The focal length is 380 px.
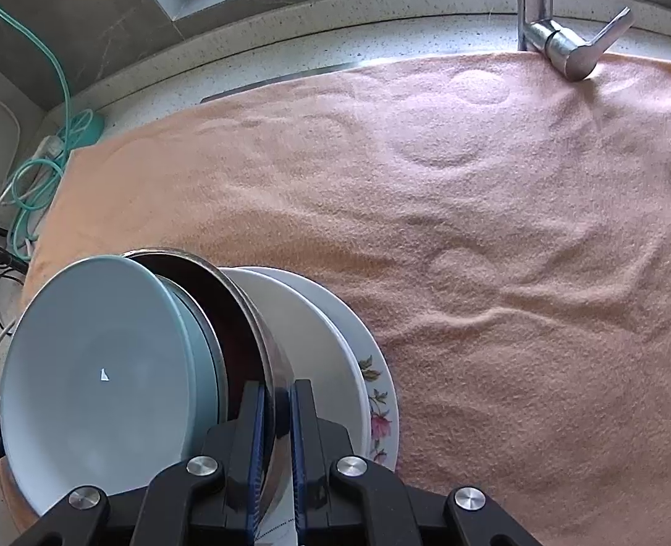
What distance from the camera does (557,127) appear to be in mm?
252

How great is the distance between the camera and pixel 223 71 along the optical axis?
46.5cm

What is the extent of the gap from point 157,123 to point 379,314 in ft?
1.151

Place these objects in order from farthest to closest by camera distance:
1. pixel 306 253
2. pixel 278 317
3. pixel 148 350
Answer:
pixel 306 253 > pixel 278 317 > pixel 148 350

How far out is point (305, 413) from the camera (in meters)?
0.099

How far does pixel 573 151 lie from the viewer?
242 mm

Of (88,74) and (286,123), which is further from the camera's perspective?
(88,74)

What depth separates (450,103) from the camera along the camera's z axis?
287mm

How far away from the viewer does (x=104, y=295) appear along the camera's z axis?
128mm

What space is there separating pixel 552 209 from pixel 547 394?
120 millimetres

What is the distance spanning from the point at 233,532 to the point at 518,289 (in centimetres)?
20.8

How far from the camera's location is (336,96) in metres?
0.326

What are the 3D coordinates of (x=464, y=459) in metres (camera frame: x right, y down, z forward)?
(0.074, 0.099, 0.183)

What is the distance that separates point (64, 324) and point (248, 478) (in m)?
0.116

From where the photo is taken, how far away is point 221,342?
133 mm

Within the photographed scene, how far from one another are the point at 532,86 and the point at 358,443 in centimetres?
31.6

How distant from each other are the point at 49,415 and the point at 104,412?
3.1cm

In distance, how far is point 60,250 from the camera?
345mm

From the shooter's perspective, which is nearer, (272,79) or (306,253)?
(306,253)

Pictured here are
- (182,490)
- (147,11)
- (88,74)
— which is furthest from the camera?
(88,74)

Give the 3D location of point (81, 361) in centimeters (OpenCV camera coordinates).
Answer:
(-10.7, 3.7, 13.3)

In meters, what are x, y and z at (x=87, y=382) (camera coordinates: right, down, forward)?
(-0.103, 0.046, 0.131)

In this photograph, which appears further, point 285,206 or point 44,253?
point 44,253
